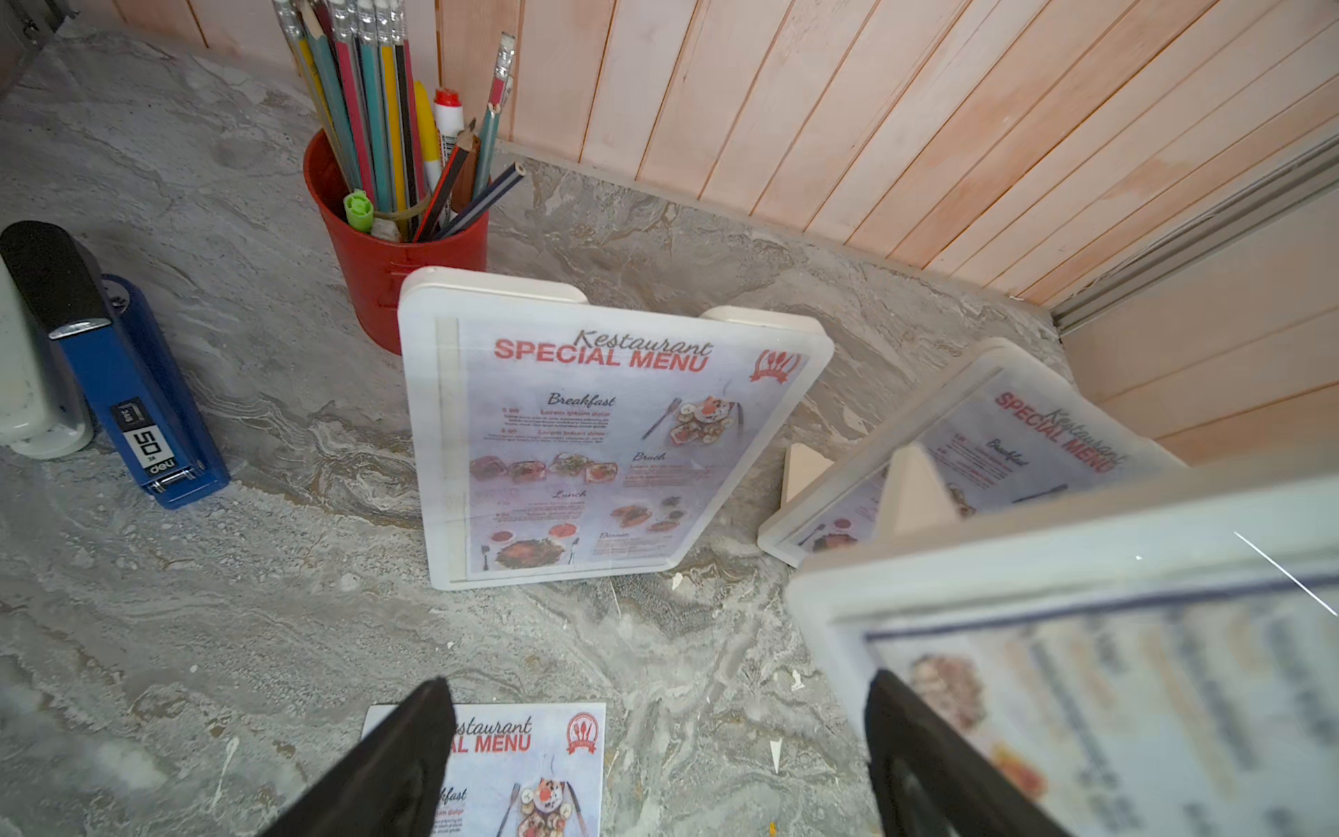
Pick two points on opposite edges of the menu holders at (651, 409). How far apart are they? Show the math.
Physical size ≈ 16.8 cm
Edge pixels: (411, 431), (805, 396)
Size in the image = √((805 − 411)² + (431 − 396)²) = 396 px
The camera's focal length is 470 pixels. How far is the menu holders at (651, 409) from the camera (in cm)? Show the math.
Depth = focal length × physical size ÷ size in the image = 470 × 16.8 ÷ 396 = 19.9 cm
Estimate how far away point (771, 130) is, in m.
0.472
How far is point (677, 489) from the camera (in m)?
0.259
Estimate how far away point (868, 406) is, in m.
0.486
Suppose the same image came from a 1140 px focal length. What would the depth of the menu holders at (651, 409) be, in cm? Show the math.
Depth = focal length × physical size ÷ size in the image = 1140 × 16.8 ÷ 396 = 48.4 cm
